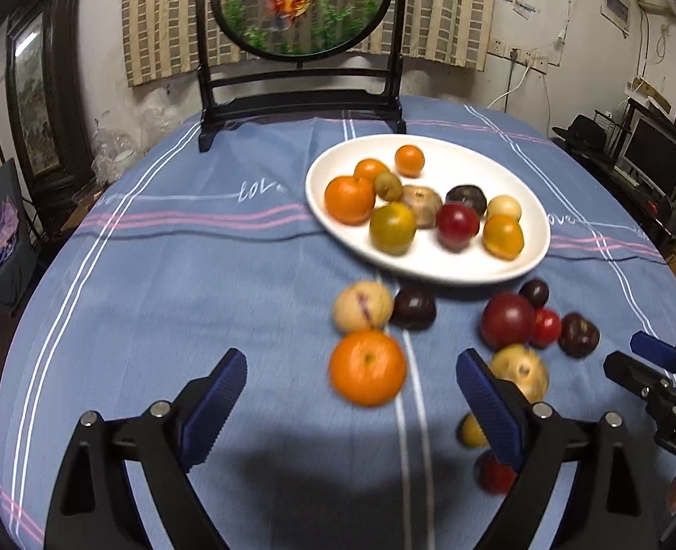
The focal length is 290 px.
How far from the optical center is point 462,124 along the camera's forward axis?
472 millimetres

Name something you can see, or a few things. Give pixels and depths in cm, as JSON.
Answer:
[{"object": "plate", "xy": [527, 261], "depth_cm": 20.4}, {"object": "bright orange mandarin", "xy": [368, 366], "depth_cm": 14.4}, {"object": "deep red plum", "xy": [507, 320], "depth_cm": 16.2}, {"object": "tabletop", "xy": [165, 303], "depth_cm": 20.2}]

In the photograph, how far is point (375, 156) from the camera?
1.093 ft

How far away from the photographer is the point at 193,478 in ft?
0.39

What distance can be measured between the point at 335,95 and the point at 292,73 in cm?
9.0

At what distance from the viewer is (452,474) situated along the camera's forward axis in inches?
4.91

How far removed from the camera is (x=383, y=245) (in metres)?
0.22

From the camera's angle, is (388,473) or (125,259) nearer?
(388,473)

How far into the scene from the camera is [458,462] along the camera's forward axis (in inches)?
5.10

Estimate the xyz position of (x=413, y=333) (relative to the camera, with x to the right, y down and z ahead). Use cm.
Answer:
(5.2, 4.1, 19.2)

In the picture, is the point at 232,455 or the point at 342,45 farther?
the point at 342,45

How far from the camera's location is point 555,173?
36.9 centimetres

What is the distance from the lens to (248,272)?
22.5 centimetres

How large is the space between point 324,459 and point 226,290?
0.14 meters

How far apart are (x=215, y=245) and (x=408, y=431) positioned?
217 millimetres

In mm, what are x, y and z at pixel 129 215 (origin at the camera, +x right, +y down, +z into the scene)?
(-251, -70, 270)

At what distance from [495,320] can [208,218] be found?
274 mm

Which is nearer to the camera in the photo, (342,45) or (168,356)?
(168,356)
